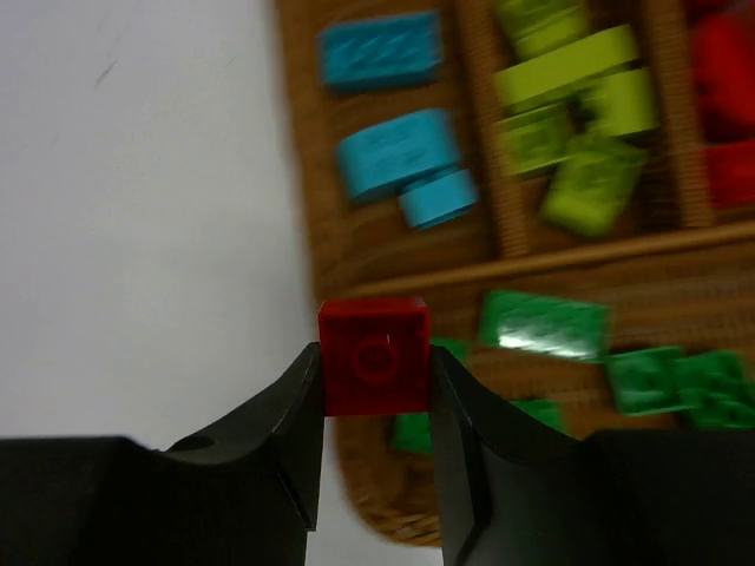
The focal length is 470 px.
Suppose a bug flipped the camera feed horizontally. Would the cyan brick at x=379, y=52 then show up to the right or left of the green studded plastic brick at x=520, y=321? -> Right.
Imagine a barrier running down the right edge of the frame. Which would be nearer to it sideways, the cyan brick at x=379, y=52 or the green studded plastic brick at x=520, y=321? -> The green studded plastic brick.
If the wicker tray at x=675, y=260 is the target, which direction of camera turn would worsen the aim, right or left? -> Left.
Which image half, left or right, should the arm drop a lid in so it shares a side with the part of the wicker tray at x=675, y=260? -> Right.
